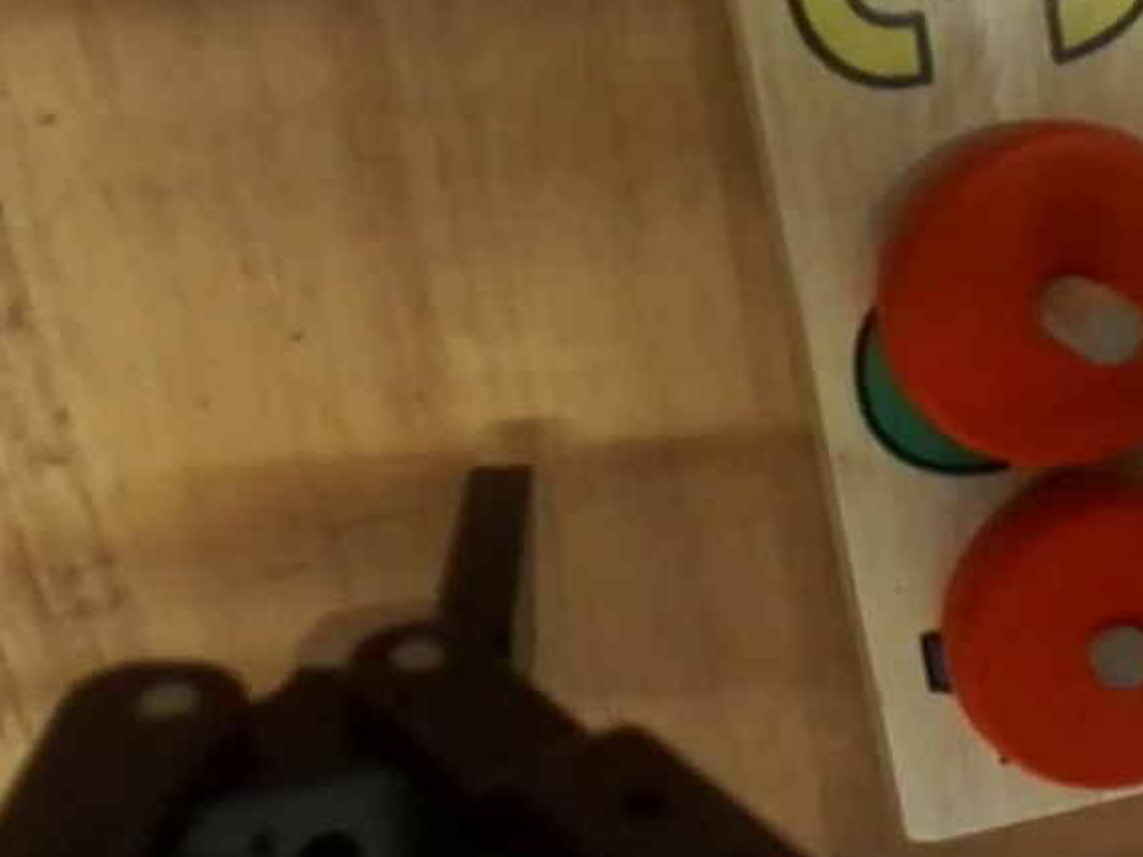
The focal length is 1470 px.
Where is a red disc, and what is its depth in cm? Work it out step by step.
Position in the image: (1089, 559)
Endpoints: (1065, 475), (1112, 788)
Size in pixels = √((1112 − 1065)² + (788 − 475)²) = 317 px
Real size ≈ 3.6 cm
Depth = focal length × real size / size in pixels = 1470 × 3.6 / 317 = 16.7 cm
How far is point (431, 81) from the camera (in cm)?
16.6
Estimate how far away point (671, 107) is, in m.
0.169
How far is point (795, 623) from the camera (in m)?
0.184
